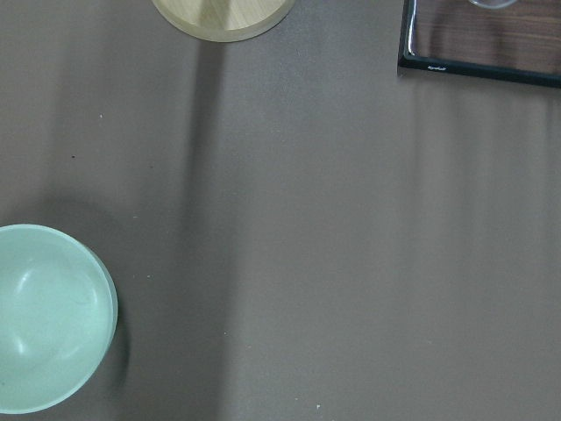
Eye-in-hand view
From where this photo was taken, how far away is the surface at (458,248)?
0.356 m
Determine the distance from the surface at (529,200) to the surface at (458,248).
0.078 m
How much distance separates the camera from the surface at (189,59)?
0.367 m
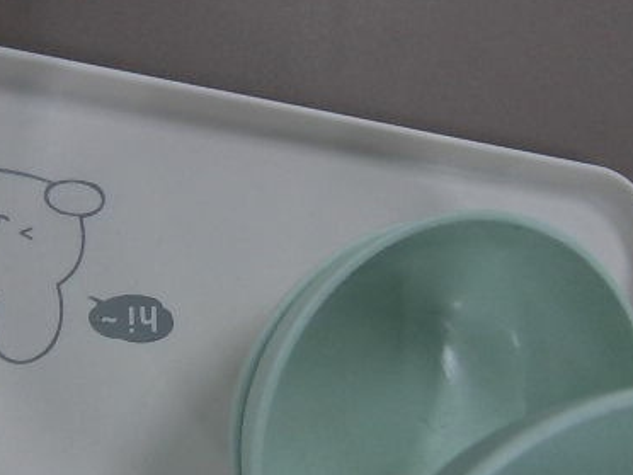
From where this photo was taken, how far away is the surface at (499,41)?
0.315 m
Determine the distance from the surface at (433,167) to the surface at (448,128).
0.017 m
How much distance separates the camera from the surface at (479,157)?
0.305 m
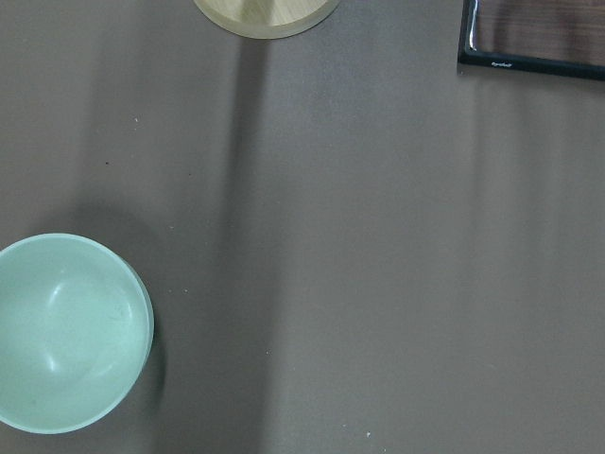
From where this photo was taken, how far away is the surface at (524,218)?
0.349 m
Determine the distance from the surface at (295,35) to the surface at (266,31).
0.025 m
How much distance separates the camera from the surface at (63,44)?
0.373 m
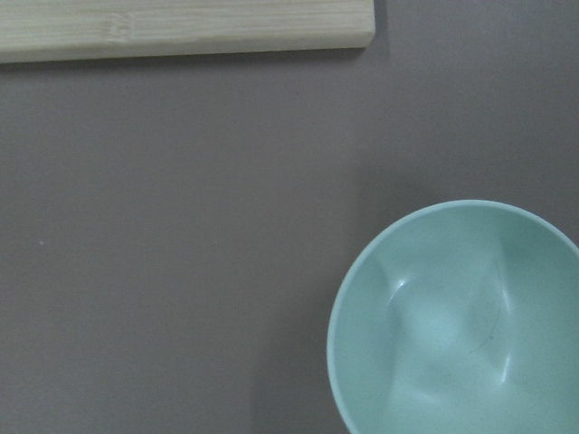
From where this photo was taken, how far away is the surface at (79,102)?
0.242 m
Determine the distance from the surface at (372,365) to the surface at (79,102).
0.224 m
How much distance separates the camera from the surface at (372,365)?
0.233 m
